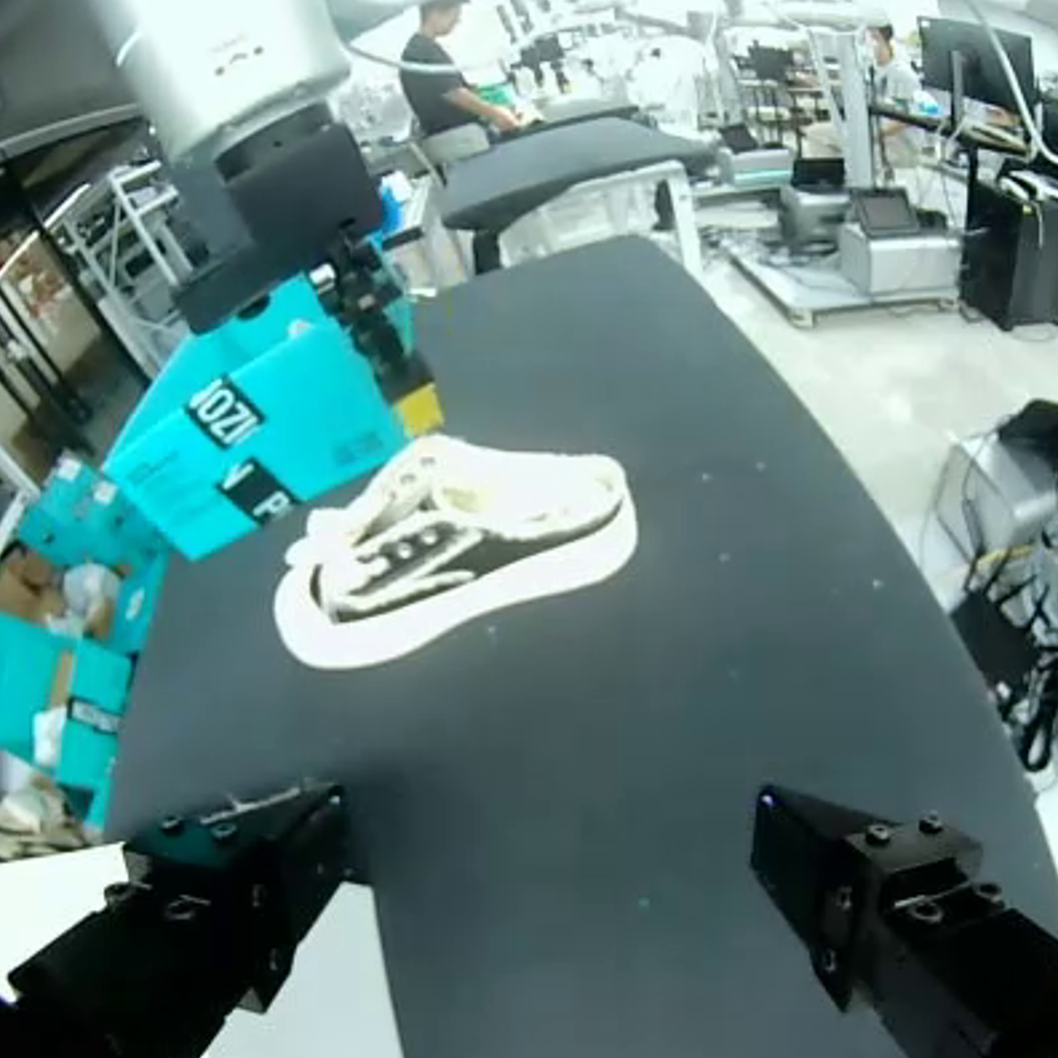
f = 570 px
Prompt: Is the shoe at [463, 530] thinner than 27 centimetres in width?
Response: Yes

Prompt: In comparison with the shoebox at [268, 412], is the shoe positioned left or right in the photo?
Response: Right

